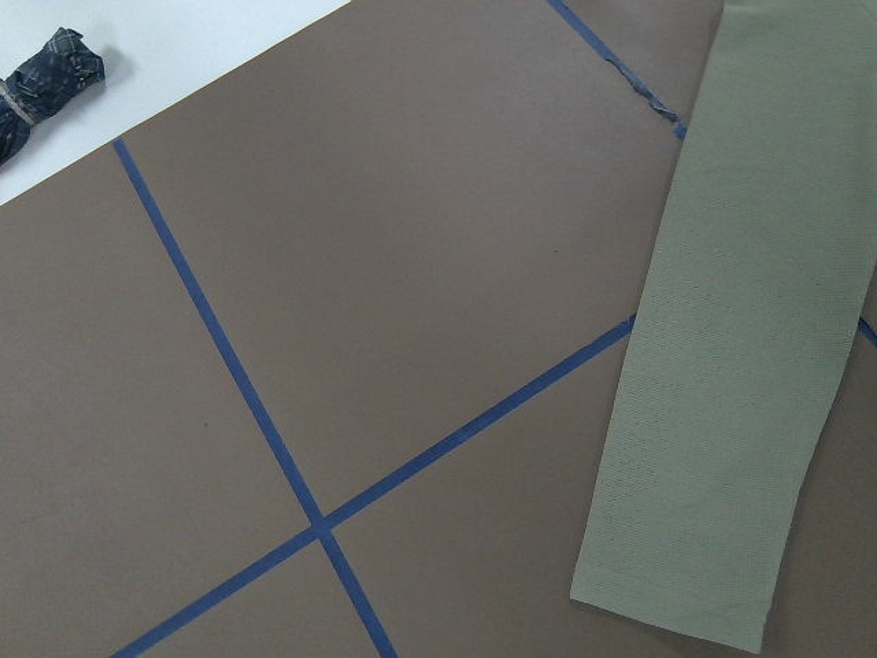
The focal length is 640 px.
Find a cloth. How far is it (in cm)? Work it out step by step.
Position in the image: (65, 67)
Opposite edges: (17, 70), (54, 114)
Span in the image = √((54 − 17)² + (114 − 70)²) = 57 px
Real span ≈ 6.1 cm
Distance from the camera = focal length × real span / span in the image = 640 × 6.1 / 57 = 68.5 cm
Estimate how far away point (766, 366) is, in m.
0.447
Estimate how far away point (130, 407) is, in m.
0.491
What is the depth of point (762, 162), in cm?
49.8
